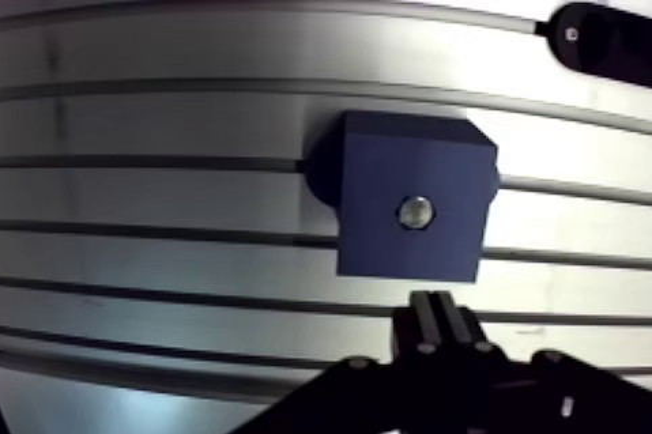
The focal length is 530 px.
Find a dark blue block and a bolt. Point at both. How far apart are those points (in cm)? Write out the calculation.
Dark blue block: at (391, 157), depth ~ 24.2 cm
Bolt: at (417, 208), depth ~ 25.2 cm
Offset across the image ~ 2.7 cm
Depth offset = 25.2 - 24.2 = 1.0 cm
Distance = sqrt(offset across the image**2 + depth offset**2) = sqrt(2.7**2 + 1.0**2) = 2.9 cm
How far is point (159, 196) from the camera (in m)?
0.328
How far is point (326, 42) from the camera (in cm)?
28.3
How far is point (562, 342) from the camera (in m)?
0.369
